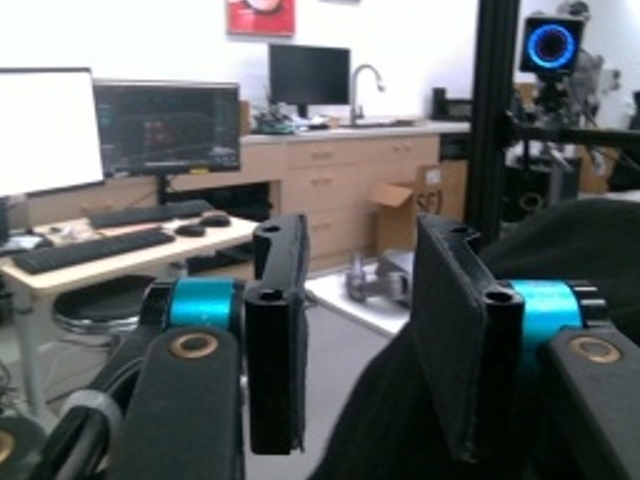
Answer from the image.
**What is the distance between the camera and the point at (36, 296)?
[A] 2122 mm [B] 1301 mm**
B

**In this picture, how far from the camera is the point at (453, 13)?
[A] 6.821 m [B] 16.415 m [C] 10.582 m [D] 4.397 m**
D

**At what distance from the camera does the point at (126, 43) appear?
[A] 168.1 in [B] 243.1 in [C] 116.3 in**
C

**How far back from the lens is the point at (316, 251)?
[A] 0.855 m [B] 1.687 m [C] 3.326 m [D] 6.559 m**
C

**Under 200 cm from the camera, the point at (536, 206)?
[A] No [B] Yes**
A

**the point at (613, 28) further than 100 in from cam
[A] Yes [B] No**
A

